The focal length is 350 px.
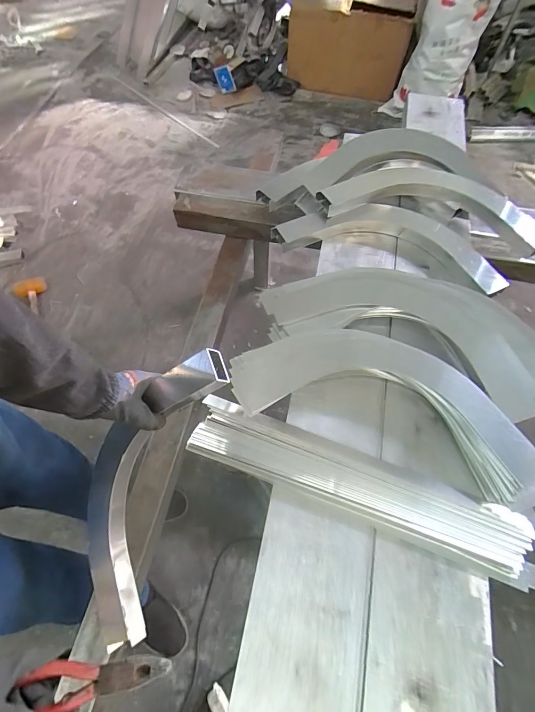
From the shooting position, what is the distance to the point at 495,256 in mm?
787

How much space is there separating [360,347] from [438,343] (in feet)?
0.546

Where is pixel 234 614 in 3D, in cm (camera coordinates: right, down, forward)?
(-9.1, 71.5, 98.0)

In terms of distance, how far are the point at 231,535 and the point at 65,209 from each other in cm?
159.1

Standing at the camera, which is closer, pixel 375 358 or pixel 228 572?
pixel 375 358

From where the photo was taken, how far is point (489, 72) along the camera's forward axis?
199.2 cm

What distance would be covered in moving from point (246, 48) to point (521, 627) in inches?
112.74

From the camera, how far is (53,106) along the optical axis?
1970 mm

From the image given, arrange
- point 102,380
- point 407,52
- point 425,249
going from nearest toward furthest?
point 102,380
point 425,249
point 407,52

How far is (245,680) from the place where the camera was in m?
0.421

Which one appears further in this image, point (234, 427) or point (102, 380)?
point (234, 427)

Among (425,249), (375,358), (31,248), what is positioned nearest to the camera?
(375,358)

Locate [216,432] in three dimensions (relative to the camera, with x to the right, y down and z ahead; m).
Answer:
(-0.077, 0.115, 0.535)

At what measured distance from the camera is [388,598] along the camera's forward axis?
1.482 feet

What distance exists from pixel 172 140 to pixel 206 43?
0.845 meters

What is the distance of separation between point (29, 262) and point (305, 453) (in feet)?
5.249

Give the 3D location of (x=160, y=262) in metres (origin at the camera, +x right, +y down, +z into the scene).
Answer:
(-0.469, -0.413, 1.556)

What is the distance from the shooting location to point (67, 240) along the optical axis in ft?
5.204

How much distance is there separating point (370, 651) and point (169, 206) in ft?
5.756

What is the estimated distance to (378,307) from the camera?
61.8 centimetres

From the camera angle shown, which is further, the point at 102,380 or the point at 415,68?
the point at 415,68

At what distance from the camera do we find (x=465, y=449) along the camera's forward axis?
527 mm

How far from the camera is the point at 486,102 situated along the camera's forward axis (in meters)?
1.916
